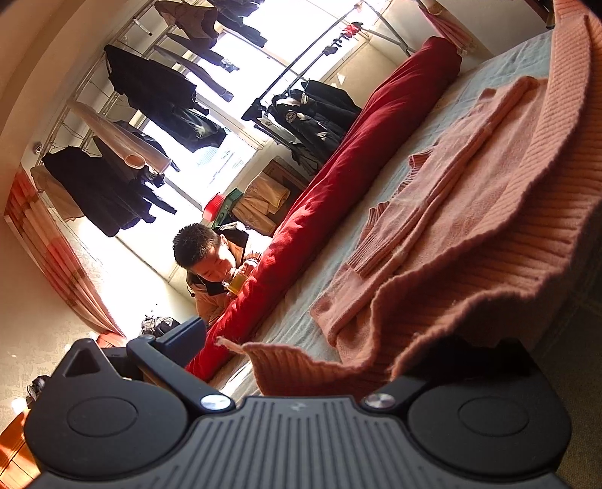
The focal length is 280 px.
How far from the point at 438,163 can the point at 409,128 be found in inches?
16.32

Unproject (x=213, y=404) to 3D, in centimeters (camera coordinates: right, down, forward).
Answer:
(-2.1, 3.7, 6.0)

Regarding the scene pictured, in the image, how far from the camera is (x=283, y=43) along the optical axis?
2.21m

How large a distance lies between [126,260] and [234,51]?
2304mm

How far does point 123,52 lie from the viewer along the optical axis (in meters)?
1.24

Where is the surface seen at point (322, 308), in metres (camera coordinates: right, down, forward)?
(0.039, 0.087, 0.437)

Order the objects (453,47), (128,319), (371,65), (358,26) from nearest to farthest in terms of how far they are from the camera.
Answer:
(453,47), (128,319), (358,26), (371,65)

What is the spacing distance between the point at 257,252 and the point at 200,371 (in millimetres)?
519

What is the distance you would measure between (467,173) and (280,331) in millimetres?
482

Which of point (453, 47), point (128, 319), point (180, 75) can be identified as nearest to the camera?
point (453, 47)

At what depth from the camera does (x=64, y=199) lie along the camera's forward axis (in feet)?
4.55

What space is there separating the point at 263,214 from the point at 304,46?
1.84m

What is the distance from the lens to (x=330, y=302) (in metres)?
0.42

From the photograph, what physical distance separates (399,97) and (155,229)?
2.52m

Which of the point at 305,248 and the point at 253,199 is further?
the point at 253,199

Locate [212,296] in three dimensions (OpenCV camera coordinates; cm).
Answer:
(-34.3, 17.2, 108.1)

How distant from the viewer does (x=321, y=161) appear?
1.62 metres

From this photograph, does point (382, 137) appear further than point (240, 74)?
No

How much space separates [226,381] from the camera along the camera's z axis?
66.1 cm

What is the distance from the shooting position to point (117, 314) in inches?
63.36

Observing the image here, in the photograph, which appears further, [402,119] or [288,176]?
[288,176]

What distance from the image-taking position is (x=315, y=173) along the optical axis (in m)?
2.05

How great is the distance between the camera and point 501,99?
0.28m
